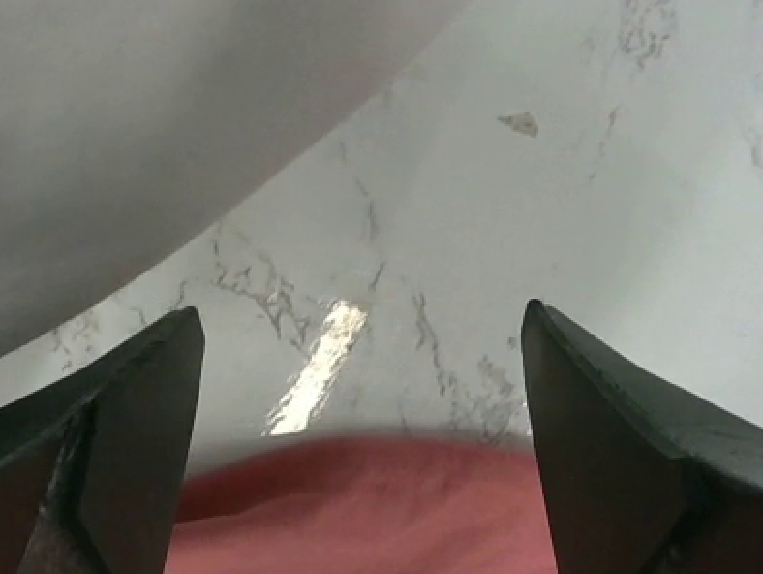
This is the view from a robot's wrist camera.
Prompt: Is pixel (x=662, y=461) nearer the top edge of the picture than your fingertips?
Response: No.

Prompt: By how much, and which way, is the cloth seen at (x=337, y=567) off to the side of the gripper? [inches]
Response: Close to 0.3 inches left.

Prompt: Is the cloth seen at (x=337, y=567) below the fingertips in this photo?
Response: Yes.

